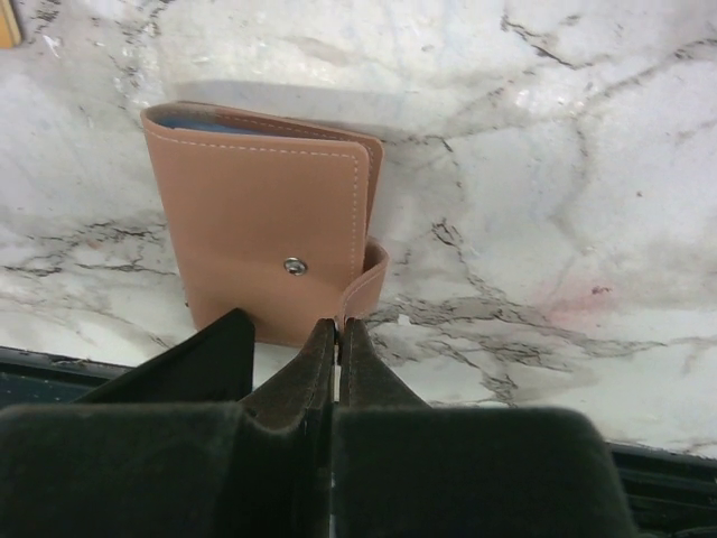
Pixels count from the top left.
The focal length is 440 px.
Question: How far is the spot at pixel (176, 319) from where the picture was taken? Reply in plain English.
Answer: Measured from the camera, the spot at pixel (176, 319) is 221 millimeters away.

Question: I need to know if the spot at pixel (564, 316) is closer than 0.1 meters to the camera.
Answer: no

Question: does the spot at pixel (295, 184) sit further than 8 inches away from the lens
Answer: no

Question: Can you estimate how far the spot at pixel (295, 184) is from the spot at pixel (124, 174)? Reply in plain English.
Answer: The segment joining the spot at pixel (124, 174) and the spot at pixel (295, 184) has a length of 79 millimeters.

